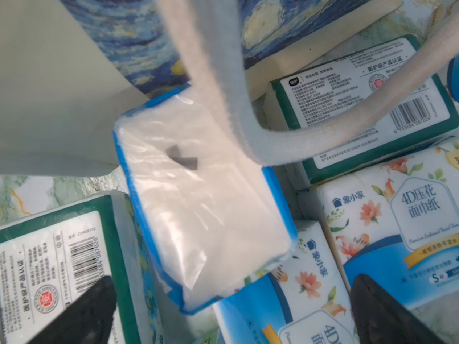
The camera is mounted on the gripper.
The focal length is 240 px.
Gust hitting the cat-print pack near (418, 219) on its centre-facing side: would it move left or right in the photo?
right
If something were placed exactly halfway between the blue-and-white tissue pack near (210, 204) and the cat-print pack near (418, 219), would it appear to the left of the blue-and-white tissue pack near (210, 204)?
no
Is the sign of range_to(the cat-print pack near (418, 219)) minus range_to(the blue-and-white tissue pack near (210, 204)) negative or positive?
positive
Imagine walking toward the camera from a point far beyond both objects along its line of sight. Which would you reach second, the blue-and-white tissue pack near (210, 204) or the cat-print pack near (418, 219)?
the blue-and-white tissue pack
